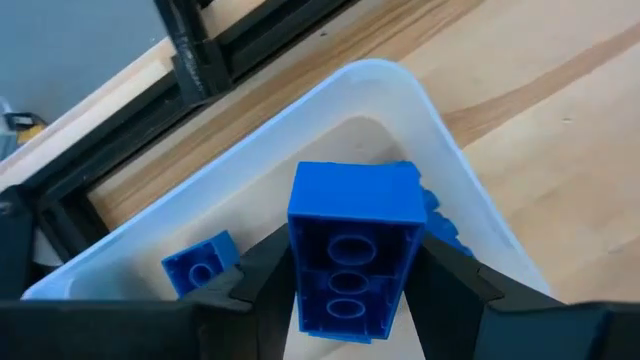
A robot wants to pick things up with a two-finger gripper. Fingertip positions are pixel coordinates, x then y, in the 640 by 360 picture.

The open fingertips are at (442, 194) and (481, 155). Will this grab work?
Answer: Yes

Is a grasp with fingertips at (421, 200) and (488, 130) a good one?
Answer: Yes

